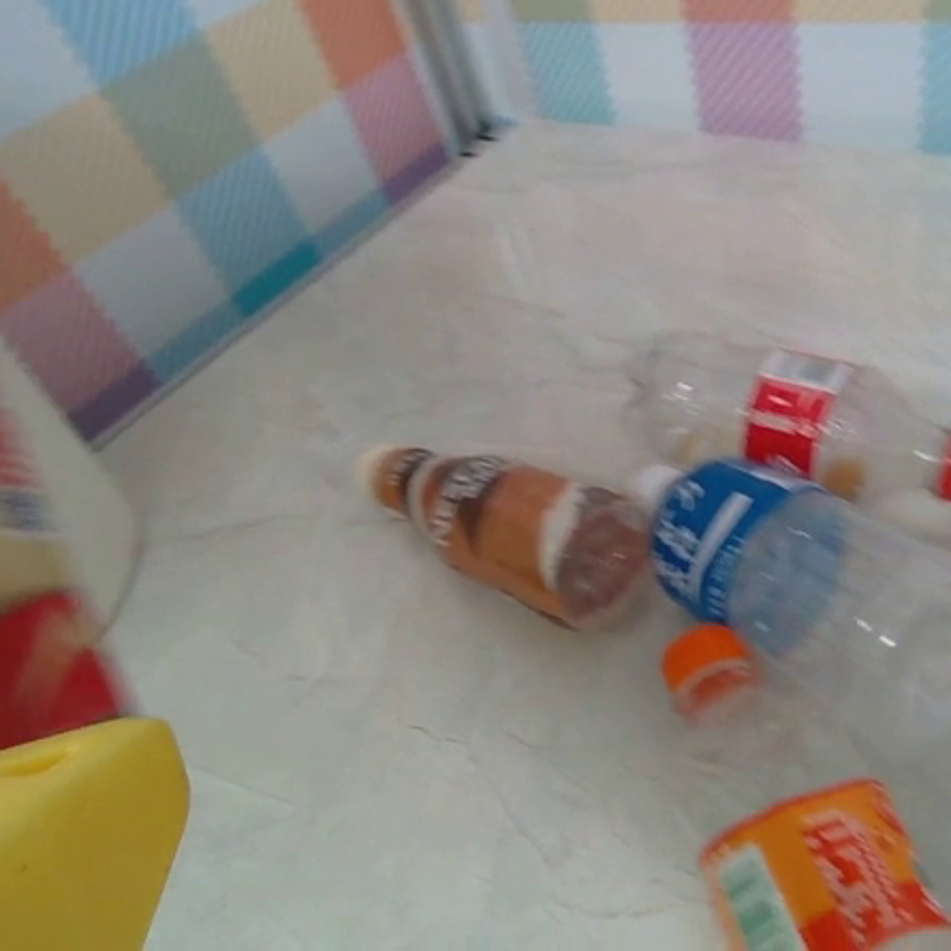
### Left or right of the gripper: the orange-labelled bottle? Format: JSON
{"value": "right"}

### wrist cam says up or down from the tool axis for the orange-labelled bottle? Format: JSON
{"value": "down"}

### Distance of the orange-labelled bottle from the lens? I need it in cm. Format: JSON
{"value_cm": 21.3}

